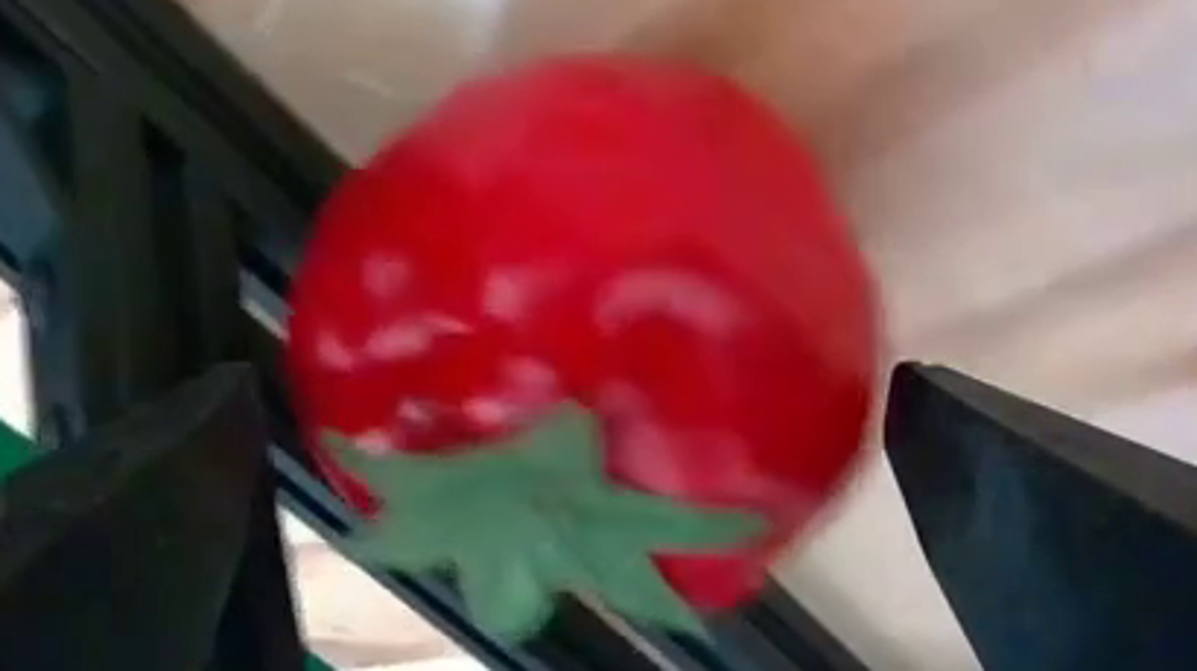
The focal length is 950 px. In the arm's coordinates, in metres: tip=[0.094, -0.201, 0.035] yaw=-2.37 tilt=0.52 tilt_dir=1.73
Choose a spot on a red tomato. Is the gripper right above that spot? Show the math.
Red tomato: at (573, 328)
Where the gripper would land: (580, 401)
Error right in the image ≈ 0.000 m
Error up in the image ≈ 0.022 m
Image right, in the arm's axes = (cos(yaw), sin(yaw)) = (cos(-2.37), sin(-2.37)) = (-0.717, -0.697)
Image up, in the arm's axes = (-sin(yaw), cos(yaw)) = (0.697, -0.717)
Move = error right · image right + error up · image up = 0.000 · (-0.717, -0.697) + 0.022 · (0.697, -0.717) = (0.015, -0.016) m
Target = tip + move = (0.094, -0.201) + (0.015, -0.016) = (0.109, -0.217) m
Distance to move = √(0.015² + (-0.016)²) = 0.022 m
Lined up (within 0.02 m)? 0.022 ≥ 0.02, so no
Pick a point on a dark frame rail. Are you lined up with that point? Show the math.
Dark frame rail: at (21, 141)
Where the gripper would land: (580, 401)
Error right in the image ≈ -0.084 m
Error up in the image ≈ 0.008 m
Image right, in the arm's axes = (cos(yaw), sin(yaw)) = (cos(-2.37), sin(-2.37)) = (-0.717, -0.697)
Image up, in the arm's axes = (-sin(yaw), cos(yaw)) = (0.697, -0.717)
Move = error right · image right + error up · image up = -0.084 · (-0.717, -0.697) + 0.008 · (0.697, -0.717) = (0.066, 0.053) m
Target = tip + move = (0.094, -0.201) + (0.066, 0.053) = (0.160, -0.148) m
Distance to move = √(0.066² + 0.053²) = 0.085 m
Lined up (within 0.02 m)? 0.085 ≥ 0.02, so no
